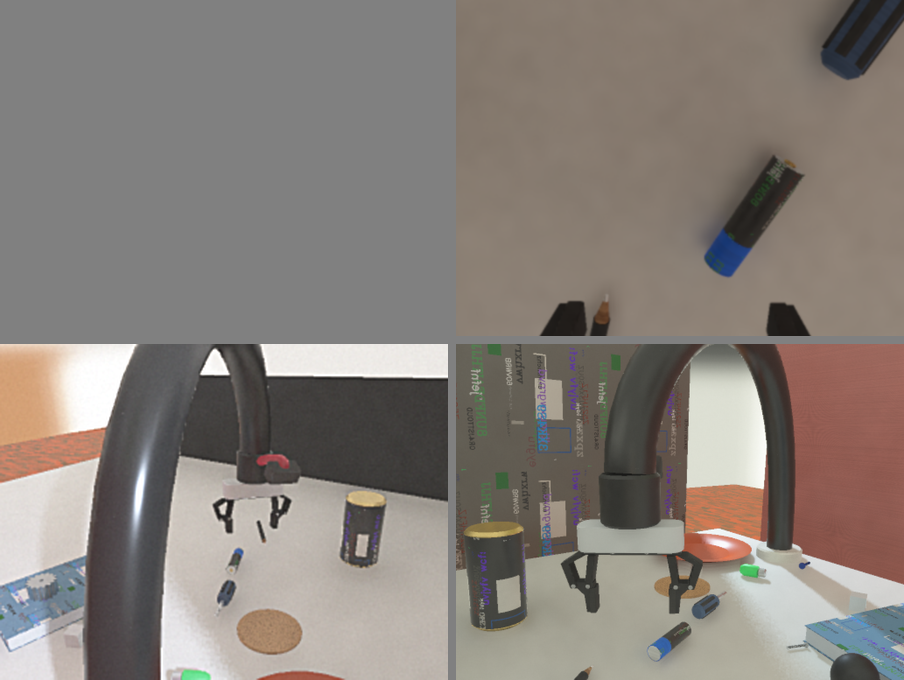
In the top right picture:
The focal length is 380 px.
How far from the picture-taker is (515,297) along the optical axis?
21.5 cm

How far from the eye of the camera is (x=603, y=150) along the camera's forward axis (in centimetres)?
18.9

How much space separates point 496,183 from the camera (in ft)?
0.63

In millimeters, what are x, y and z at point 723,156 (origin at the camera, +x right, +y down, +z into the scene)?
(22, -5, 191)

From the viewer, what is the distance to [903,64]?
0.18m

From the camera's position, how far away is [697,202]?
199 millimetres

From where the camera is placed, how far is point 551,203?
0.646ft

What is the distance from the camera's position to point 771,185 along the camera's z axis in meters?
0.18

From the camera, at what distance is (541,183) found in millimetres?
193

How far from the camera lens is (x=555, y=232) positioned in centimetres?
20.2
